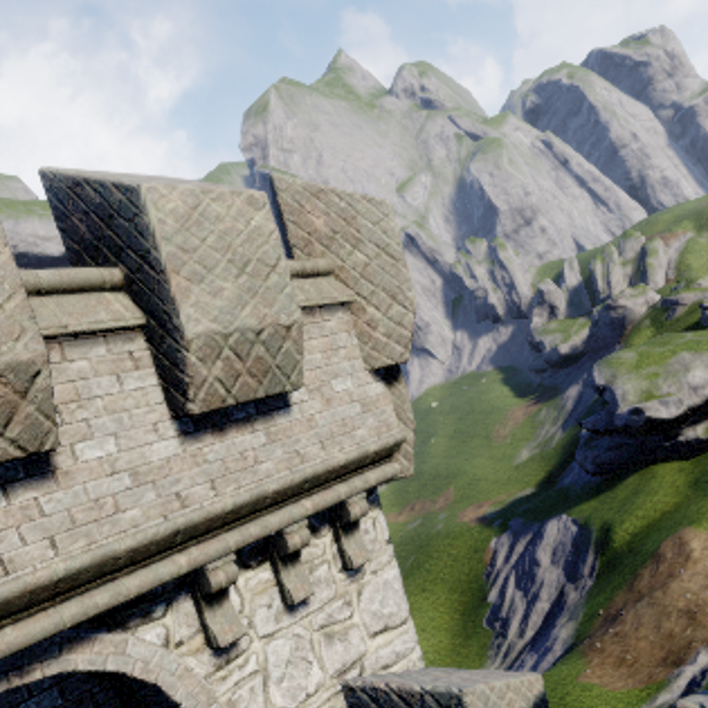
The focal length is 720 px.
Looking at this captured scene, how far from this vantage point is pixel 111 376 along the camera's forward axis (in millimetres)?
6137

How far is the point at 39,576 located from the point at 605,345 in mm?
69483

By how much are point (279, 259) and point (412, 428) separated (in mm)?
2756

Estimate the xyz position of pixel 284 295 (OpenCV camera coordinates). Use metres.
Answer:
(-0.60, -0.48, 7.05)

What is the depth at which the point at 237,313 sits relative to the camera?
6.57 meters

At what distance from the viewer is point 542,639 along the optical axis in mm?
38466

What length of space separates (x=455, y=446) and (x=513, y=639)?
35815 millimetres

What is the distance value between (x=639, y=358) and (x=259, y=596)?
4376 cm

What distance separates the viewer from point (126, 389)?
6.21 meters

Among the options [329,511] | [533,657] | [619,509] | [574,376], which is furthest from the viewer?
[574,376]

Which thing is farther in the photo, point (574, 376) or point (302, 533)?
point (574, 376)

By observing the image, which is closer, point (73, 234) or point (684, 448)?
point (73, 234)

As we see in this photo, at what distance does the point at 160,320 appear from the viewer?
20.7 ft

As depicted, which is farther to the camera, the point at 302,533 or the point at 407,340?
the point at 407,340

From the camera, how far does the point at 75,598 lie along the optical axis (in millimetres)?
5561

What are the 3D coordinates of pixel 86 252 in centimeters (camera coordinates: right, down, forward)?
(-219, -77, 675)

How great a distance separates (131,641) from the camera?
19.9ft

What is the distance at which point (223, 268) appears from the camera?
6581 mm

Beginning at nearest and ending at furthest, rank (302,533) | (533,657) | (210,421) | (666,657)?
(210,421), (302,533), (666,657), (533,657)

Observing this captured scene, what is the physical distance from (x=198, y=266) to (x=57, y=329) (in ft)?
3.96

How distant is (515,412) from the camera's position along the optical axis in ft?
251

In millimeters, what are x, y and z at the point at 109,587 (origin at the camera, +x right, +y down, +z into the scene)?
(-1907, 1862, 5739)

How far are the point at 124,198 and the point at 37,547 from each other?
9.10ft
